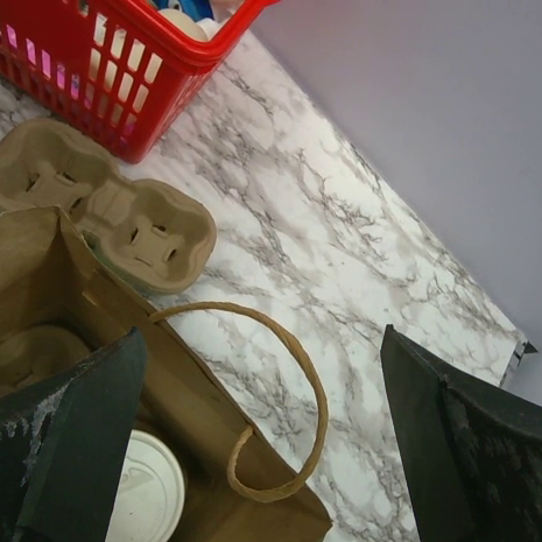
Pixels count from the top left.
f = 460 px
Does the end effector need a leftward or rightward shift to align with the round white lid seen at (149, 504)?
left
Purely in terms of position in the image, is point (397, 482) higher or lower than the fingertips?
lower
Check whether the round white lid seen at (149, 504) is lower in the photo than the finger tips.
yes
